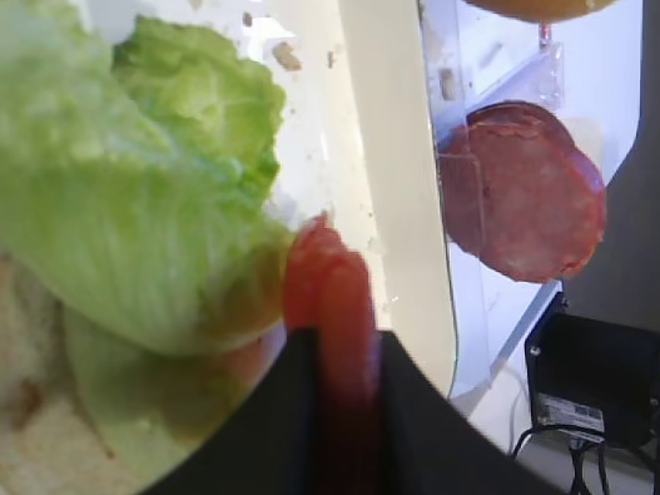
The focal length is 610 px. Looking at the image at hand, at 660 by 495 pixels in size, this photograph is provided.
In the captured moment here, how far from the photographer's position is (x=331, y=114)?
0.659 ft

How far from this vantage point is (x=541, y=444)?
1.765 feet

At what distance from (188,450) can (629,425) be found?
0.425 metres

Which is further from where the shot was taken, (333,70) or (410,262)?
(410,262)

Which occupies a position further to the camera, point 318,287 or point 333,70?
point 333,70

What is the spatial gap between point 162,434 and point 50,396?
0.077ft

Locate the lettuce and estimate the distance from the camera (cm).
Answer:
(102, 211), 9.2 cm

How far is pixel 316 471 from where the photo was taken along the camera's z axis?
0.099 m

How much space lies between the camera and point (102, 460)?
0.432ft

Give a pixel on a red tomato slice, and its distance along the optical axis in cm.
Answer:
(328, 280), 10.3 cm

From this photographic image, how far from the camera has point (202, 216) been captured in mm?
112

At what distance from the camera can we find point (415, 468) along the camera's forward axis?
71mm

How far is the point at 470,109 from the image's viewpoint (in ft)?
0.960

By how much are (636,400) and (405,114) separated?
0.352 metres

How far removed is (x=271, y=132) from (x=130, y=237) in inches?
1.70

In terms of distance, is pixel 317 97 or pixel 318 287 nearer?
pixel 318 287

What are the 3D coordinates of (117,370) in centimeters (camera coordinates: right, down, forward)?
(-4.1, 2.3, 12.0)

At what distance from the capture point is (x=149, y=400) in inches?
4.97

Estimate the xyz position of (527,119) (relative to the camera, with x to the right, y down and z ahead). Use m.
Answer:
(0.072, -0.047, 0.222)
